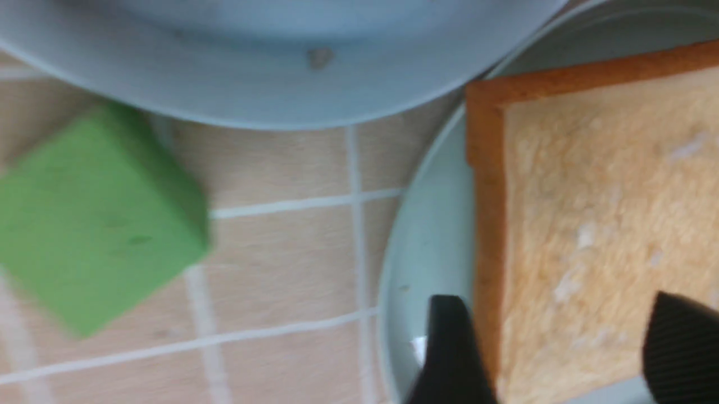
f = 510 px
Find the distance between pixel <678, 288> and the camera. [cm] 16.7
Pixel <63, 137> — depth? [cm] 9.4
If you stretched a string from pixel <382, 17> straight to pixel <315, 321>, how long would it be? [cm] 9.3
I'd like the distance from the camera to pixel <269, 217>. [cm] 14.7
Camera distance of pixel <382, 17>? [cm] 13.4
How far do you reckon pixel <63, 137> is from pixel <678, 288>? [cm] 17.8
